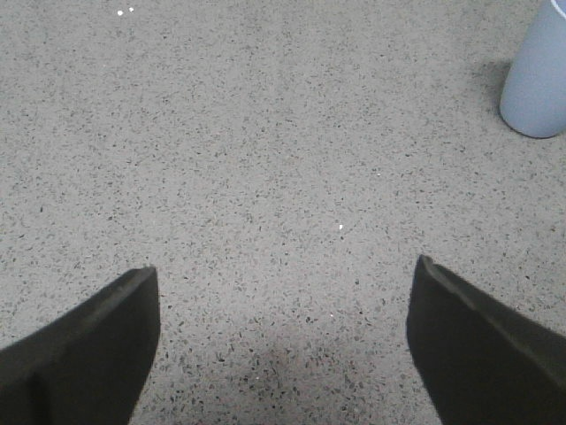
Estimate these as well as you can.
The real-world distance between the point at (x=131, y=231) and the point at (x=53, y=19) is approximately 10.1 in.
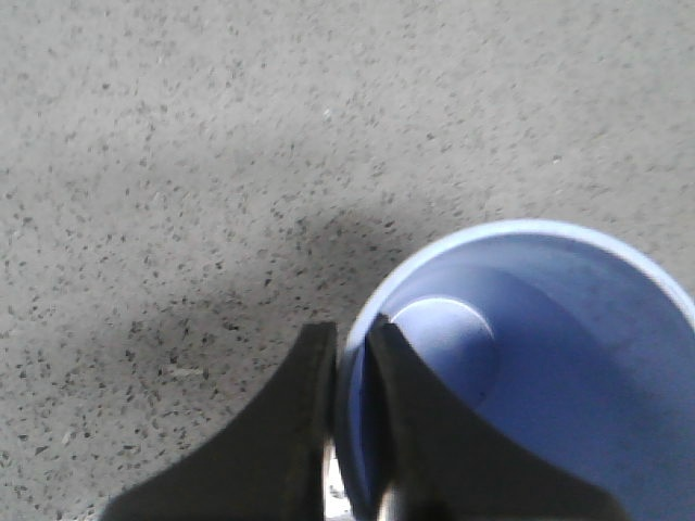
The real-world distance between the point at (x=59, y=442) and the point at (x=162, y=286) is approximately 2.5 in.
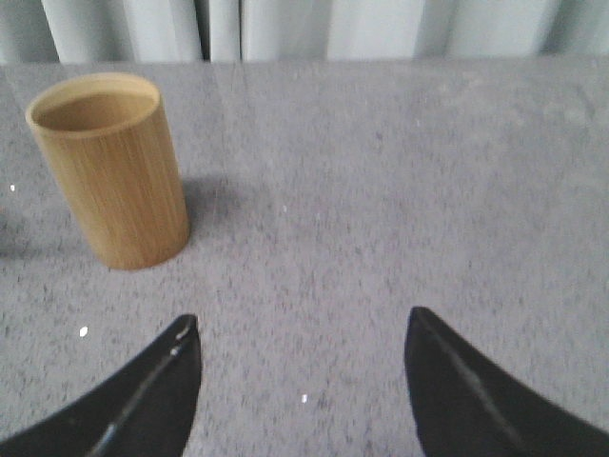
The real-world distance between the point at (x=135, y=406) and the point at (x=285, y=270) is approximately 11.6 in.
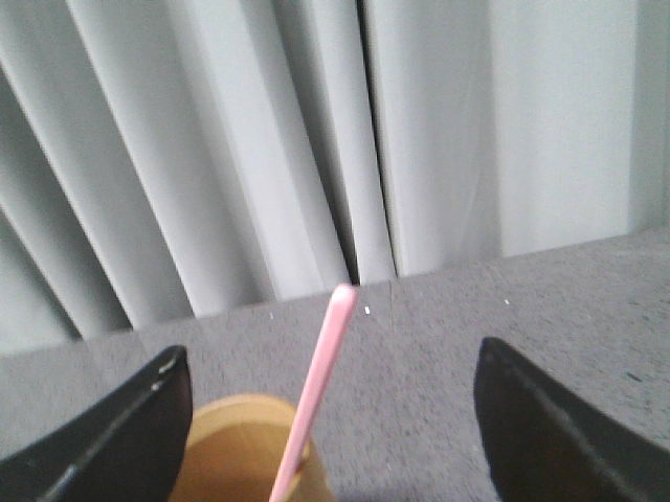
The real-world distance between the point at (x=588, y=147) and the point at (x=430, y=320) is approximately 8.8 in.
